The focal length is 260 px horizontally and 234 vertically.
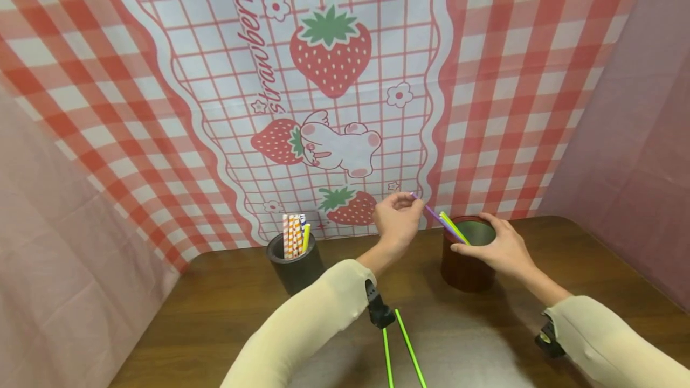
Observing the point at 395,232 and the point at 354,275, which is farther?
the point at 395,232

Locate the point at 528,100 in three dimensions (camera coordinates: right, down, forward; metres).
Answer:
(0.348, -0.189, 0.481)

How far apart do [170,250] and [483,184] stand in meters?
0.787

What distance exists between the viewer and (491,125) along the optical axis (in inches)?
20.09

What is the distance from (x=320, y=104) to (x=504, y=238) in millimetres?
398

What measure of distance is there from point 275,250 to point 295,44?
419 millimetres

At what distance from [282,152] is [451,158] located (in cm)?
35.3

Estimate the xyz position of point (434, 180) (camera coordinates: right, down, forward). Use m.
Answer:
(0.215, -0.032, 0.588)

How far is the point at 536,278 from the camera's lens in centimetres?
37.7

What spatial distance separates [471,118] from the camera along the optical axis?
49.8 cm

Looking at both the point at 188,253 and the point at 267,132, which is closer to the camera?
the point at 267,132

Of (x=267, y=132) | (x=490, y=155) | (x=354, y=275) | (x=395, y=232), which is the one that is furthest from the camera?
(x=490, y=155)

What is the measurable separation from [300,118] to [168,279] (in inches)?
21.62

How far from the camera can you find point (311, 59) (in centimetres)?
41.0

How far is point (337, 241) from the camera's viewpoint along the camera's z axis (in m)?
0.747

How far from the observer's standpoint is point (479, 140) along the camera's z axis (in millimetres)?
530

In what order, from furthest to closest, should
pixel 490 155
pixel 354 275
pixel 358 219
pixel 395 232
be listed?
1. pixel 358 219
2. pixel 490 155
3. pixel 395 232
4. pixel 354 275

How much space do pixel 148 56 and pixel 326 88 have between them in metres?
0.282

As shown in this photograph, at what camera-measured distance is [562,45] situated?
0.425 meters

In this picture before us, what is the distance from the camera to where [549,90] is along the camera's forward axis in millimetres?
469

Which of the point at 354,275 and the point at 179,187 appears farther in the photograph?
the point at 179,187

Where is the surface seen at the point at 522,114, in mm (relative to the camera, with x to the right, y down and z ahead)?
(350, -167, 498)

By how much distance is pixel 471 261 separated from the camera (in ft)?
1.704
